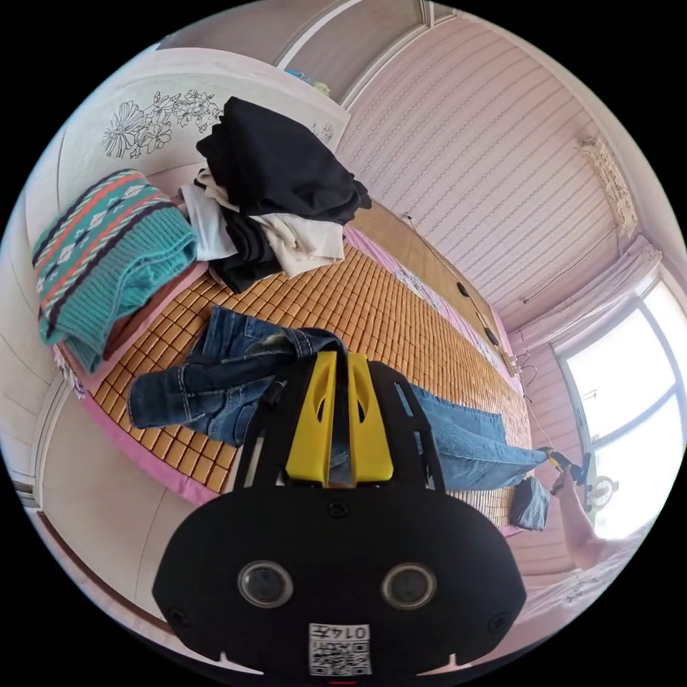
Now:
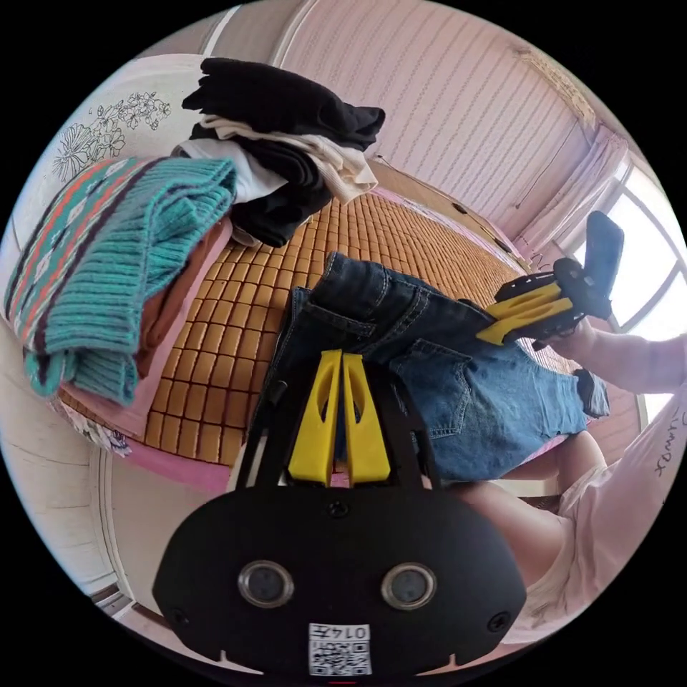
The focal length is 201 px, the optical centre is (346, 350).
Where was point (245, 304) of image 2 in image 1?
[188, 333]
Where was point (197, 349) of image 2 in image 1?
[145, 354]
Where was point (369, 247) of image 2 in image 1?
[321, 313]
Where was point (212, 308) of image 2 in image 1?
[167, 327]
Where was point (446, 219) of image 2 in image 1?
[437, 298]
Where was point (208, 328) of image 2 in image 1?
[158, 342]
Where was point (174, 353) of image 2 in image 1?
[132, 349]
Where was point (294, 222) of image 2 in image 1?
[250, 279]
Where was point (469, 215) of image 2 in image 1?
[470, 299]
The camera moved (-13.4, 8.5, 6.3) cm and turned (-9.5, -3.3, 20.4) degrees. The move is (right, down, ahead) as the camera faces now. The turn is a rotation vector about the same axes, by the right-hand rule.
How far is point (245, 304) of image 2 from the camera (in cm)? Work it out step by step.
In image 1: (188, 333)
Lens distortion: too large to triangulate
Depth by eye: about 26.3 cm
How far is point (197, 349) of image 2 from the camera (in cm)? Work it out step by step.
In image 1: (145, 354)
Lens distortion: too large to triangulate
Depth by eye: about 21.2 cm
